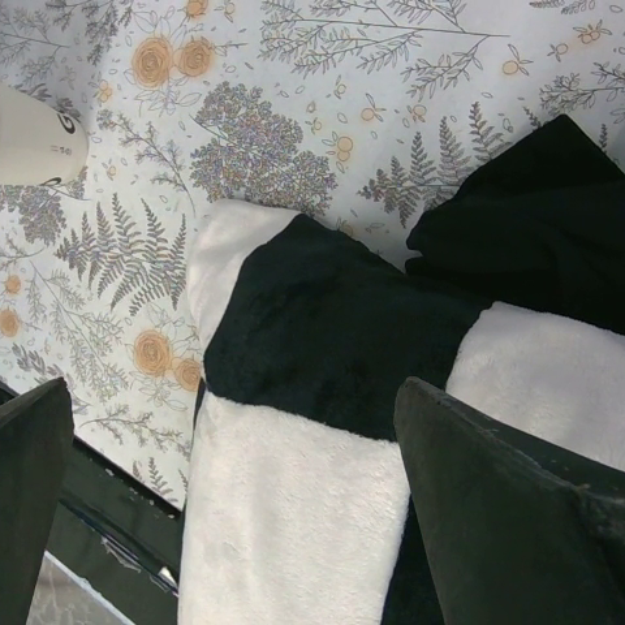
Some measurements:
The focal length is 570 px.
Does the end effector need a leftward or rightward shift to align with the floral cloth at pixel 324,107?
right
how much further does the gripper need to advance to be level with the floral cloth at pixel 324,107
28.4 centimetres
